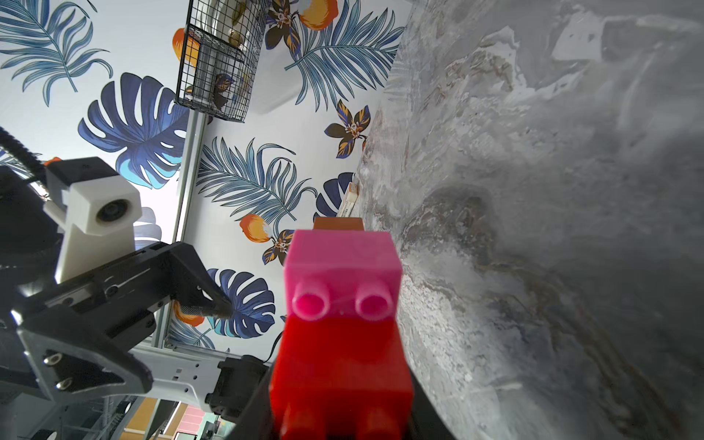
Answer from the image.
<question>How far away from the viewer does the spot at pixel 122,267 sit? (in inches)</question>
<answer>8.1 inches or so.</answer>
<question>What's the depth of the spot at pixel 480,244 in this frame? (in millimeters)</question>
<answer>About 148 millimeters.</answer>
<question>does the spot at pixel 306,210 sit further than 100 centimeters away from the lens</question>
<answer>No</answer>
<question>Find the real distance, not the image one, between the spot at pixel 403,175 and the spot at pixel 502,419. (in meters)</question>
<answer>approx 0.229 meters</answer>
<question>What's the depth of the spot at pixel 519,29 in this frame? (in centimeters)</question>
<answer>17.0 centimeters or so.</answer>
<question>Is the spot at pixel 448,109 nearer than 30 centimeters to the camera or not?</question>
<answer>Yes</answer>
